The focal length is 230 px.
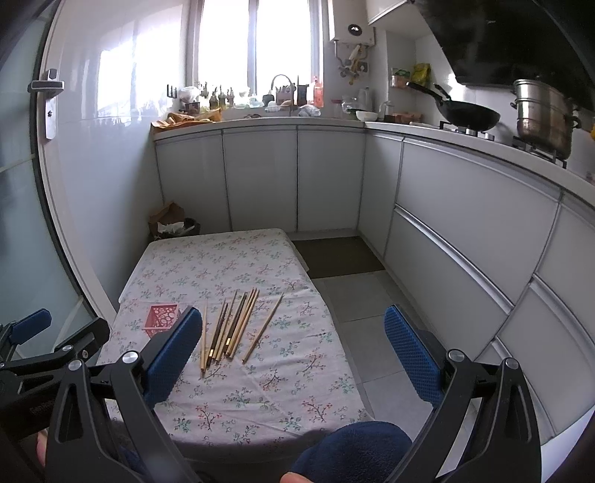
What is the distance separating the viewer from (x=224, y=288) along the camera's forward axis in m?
0.643

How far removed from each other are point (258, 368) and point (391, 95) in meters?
1.703

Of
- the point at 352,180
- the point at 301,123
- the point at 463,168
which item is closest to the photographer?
the point at 463,168

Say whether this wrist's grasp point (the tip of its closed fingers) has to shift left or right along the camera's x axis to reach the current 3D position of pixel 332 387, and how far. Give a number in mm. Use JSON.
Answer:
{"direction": "right", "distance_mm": 73}

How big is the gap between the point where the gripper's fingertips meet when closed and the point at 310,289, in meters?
0.518

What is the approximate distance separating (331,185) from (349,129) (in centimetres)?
35.3

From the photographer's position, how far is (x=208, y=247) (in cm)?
82.7

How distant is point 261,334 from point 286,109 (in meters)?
1.459

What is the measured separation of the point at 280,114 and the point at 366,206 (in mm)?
857

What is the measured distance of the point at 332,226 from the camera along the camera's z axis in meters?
1.447

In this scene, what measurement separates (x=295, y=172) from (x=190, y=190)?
607 millimetres

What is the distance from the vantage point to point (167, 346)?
0.077 meters

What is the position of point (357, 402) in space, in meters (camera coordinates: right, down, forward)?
(0.118, 0.288, 0.340)

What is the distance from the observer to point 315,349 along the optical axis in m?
0.457

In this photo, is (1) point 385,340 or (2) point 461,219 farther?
(1) point 385,340

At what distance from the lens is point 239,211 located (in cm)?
130.4

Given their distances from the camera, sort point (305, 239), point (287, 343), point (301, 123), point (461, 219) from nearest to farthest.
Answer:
point (287, 343), point (461, 219), point (301, 123), point (305, 239)

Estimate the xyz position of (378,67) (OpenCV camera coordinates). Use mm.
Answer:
(631, -1332, 1237)

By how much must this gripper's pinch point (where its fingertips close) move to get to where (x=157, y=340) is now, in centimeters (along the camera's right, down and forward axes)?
(-5.9, 0.3, -5.0)

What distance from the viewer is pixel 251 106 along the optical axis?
59.22 inches

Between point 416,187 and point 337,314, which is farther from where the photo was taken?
point 337,314

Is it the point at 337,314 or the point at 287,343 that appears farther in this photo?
the point at 337,314

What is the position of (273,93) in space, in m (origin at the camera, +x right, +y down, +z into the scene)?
(-0.154, -1.173, 1.480)

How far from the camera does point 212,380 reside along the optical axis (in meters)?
0.383

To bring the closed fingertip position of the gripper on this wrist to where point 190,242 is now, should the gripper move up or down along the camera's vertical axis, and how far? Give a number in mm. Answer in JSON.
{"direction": "up", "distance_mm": 50}

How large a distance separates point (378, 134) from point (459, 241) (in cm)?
71.2

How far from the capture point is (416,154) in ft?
2.512
